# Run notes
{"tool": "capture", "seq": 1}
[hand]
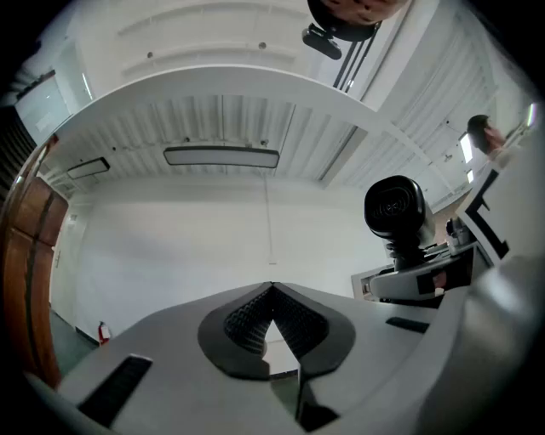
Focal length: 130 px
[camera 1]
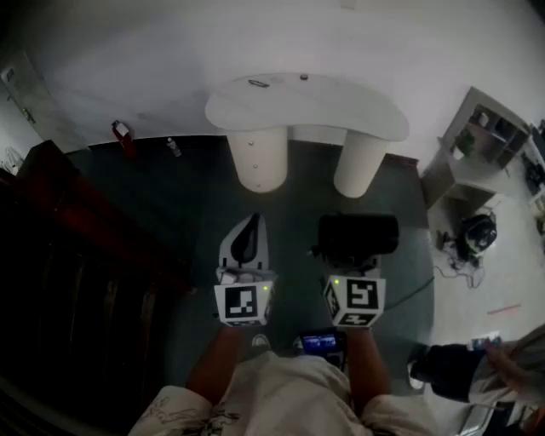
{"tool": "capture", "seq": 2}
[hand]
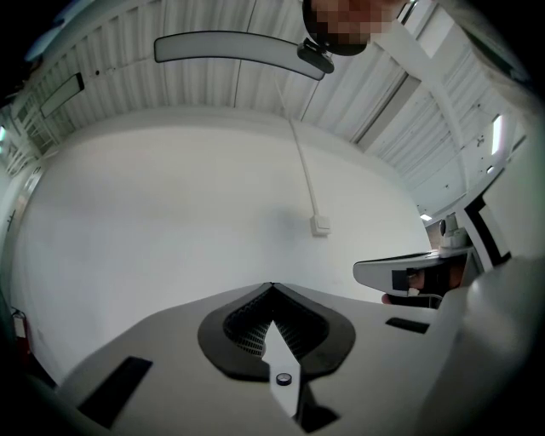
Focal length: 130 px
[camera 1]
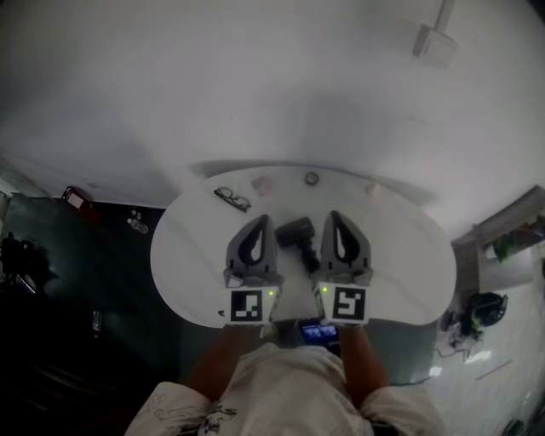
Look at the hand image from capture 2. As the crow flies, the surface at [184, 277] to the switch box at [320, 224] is 58cm.
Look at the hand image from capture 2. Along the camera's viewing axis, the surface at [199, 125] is 73cm out.
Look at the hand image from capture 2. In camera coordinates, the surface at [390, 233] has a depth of 78cm.
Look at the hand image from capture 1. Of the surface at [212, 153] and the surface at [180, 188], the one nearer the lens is the surface at [212, 153].
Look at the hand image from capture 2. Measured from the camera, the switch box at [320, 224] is 56cm away.
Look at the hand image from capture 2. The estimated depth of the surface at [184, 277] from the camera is 37cm.
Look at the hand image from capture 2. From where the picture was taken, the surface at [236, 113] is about 92cm away.
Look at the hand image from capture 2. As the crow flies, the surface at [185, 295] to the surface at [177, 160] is 64cm.
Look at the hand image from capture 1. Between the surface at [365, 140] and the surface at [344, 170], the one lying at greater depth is the surface at [344, 170].
